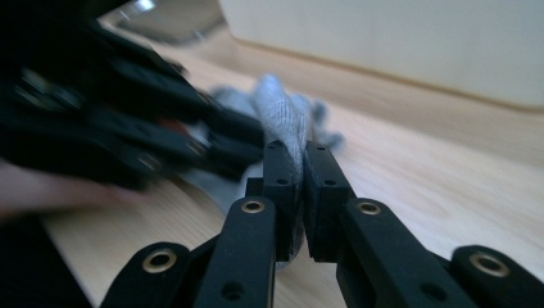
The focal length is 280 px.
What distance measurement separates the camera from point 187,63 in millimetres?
284

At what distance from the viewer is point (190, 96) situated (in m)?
0.15

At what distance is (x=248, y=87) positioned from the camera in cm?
23.5

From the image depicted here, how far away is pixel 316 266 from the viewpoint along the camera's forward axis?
0.421 ft

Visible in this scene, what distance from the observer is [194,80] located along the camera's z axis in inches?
10.28

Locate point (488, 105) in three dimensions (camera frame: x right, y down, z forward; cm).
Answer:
(13.3, -3.0, 16.8)

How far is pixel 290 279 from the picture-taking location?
12.7 centimetres

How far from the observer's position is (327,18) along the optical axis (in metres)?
0.20

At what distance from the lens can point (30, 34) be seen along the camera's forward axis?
95mm

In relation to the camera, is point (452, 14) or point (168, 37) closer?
point (452, 14)

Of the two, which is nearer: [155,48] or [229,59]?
[229,59]

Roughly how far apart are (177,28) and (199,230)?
289 mm

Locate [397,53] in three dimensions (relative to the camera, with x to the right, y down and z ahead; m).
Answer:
(0.083, -0.067, 0.182)

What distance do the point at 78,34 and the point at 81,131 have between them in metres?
0.05

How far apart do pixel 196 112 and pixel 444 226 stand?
13.6cm

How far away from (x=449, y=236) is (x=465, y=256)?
8.1 cm

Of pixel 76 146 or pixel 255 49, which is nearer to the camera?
pixel 76 146
